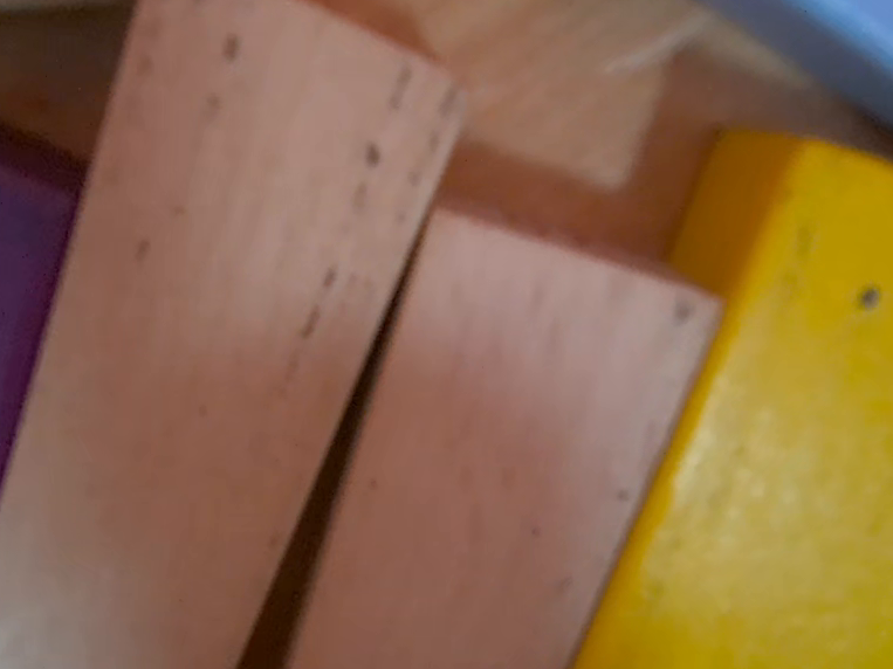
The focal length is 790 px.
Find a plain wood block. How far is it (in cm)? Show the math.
Pixel: (466, 554)
Edge pixels: (319, 562), (578, 647)
Size in pixels = √((578 − 319)² + (647 − 562)²) = 273 px
Physical size ≈ 2.5 cm
Distance from the camera = focal length × physical size ÷ size in pixels = 790 × 2.5 ÷ 273 = 7.2 cm
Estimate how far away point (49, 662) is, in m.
0.071
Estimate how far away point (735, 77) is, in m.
0.071
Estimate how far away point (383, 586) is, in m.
0.069
